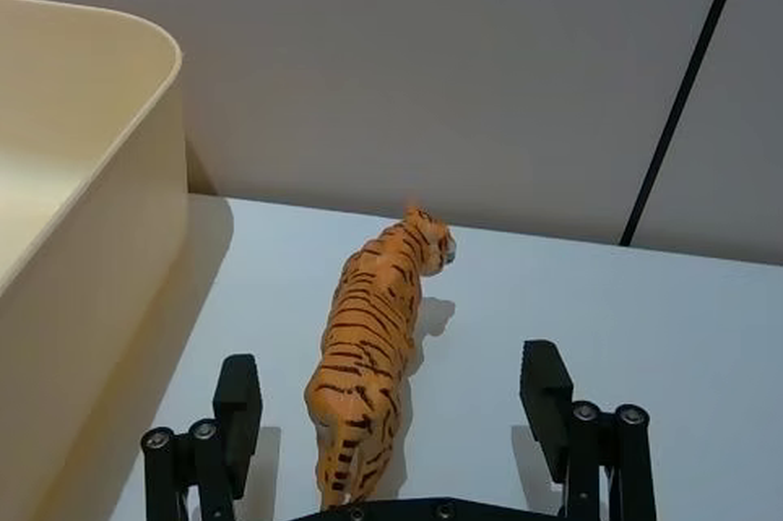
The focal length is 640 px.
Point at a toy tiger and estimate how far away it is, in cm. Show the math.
Pixel: (367, 338)
Edges: (320, 342), (405, 369)
Span in the image = √((405 - 320)² + (369 - 342)²) = 89 px
True span ≈ 2.4 cm
Depth = focal length × true span / span in the image = 640 × 2.4 / 89 = 17.3 cm
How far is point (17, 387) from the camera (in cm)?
15.2
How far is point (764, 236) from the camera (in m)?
0.291
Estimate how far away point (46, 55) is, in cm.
25.6
